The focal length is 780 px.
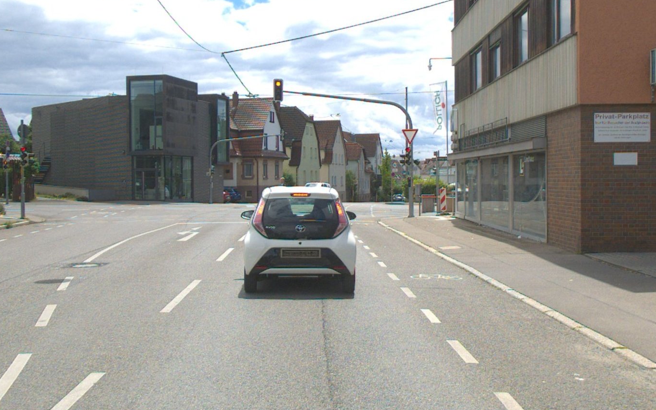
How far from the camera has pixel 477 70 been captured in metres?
28.5

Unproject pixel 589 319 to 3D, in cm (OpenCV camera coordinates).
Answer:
(307, 128, 911)

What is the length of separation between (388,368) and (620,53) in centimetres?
1171

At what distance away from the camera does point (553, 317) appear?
931 cm

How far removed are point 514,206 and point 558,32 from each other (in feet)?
19.4

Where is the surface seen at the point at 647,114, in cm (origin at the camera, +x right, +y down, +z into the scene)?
(673, -181, 1623)

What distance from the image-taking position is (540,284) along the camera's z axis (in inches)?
476

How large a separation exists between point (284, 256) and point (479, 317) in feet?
8.51

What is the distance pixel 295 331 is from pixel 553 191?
1187 centimetres

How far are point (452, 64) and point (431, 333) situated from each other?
25.5 metres

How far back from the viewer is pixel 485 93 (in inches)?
1017

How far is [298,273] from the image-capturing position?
10.6 m

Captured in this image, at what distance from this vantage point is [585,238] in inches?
643

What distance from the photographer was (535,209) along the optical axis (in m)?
22.5

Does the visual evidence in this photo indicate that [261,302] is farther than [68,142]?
No

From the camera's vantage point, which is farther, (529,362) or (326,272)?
(326,272)

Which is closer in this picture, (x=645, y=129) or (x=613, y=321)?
(x=613, y=321)

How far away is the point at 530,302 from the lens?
34.5ft

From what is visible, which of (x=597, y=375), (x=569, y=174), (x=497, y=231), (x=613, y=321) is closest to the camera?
(x=597, y=375)

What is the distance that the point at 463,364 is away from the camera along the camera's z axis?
691cm

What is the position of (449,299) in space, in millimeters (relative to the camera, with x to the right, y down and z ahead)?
(1683, 1247, 10798)

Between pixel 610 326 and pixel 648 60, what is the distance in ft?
30.5

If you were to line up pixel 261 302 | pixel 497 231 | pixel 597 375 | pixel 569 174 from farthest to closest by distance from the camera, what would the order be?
1. pixel 497 231
2. pixel 569 174
3. pixel 261 302
4. pixel 597 375
